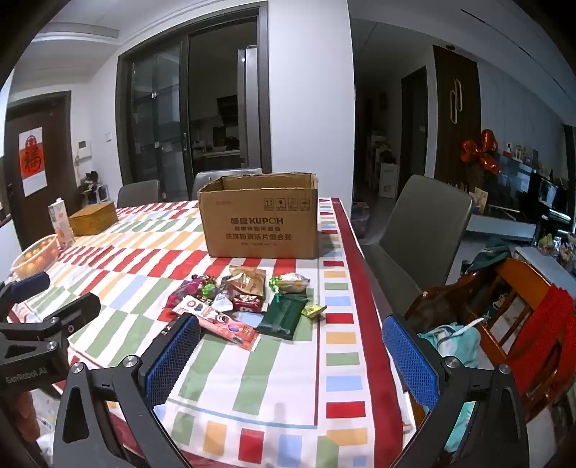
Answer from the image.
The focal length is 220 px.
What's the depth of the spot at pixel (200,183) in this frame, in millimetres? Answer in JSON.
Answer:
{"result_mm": 998}
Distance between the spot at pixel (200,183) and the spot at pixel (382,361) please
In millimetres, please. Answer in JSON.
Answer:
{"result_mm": 1051}
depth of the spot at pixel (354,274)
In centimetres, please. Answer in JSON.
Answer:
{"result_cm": 40.4}
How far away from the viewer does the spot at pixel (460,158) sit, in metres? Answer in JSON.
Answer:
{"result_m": 1.839}
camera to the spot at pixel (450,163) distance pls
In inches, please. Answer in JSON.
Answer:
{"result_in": 75.7}
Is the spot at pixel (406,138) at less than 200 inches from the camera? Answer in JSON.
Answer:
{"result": true}
